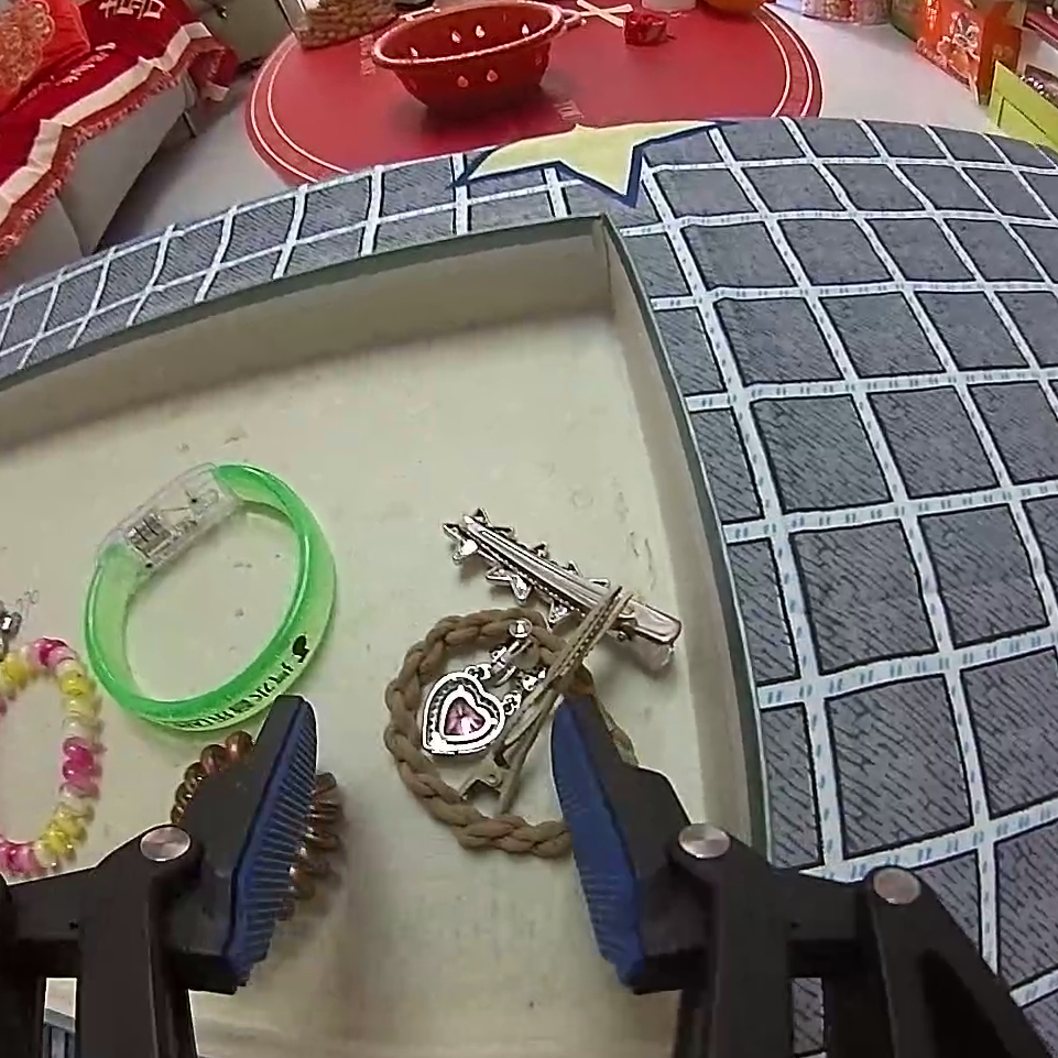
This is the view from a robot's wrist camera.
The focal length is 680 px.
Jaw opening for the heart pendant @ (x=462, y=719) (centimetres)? 1.8 cm
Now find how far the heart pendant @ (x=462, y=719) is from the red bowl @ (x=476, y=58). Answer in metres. 0.541 m
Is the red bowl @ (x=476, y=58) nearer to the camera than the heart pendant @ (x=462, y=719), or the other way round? the heart pendant
